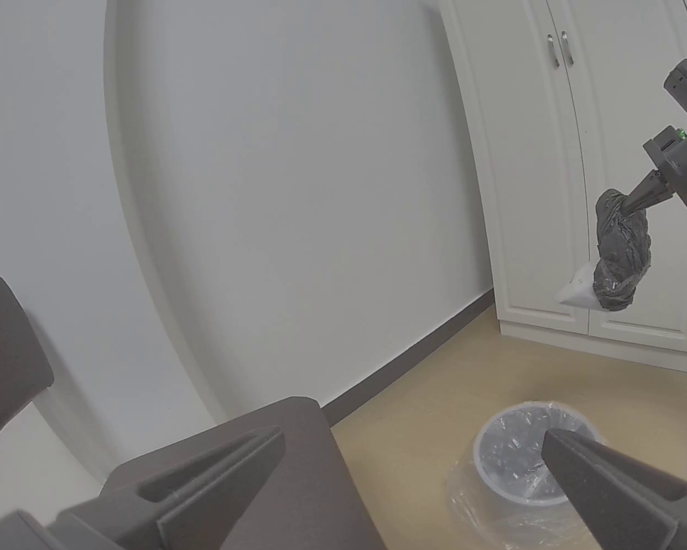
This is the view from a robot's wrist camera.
- farther-by the spot at (x=316, y=65) vs the spot at (x=182, y=109) (m): 0.167
- the spot at (x=669, y=210) z distance from camera (m): 0.452
- the spot at (x=151, y=268) depth (m): 0.628
- distance from camera to the spot at (x=304, y=302) (m): 0.880
- lens-to-spot at (x=604, y=74) distance (m): 0.486
- measured depth of the spot at (x=505, y=540) (m): 0.298
